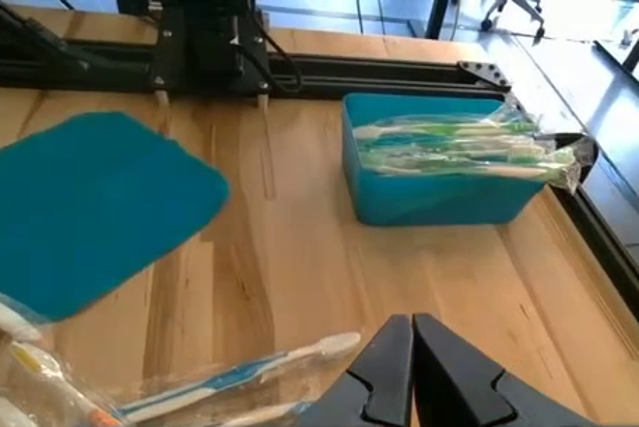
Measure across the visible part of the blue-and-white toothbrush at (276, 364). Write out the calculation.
True span: about 15.8 cm
Edge pixels: (124, 415), (360, 337)
Span in the image = sqrt((360 - 124)^2 + (415 - 337)^2) = 249 px
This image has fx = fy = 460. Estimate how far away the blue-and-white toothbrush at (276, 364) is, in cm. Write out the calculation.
Distance = focal length * true span / span in the image = 460 * 15.8 / 249 = 29.2 cm
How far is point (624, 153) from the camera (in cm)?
224.2
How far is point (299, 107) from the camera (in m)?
0.528
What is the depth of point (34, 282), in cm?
32.2
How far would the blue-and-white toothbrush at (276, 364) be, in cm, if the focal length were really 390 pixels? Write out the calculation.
Distance = focal length * true span / span in the image = 390 * 15.8 / 249 = 24.7 cm
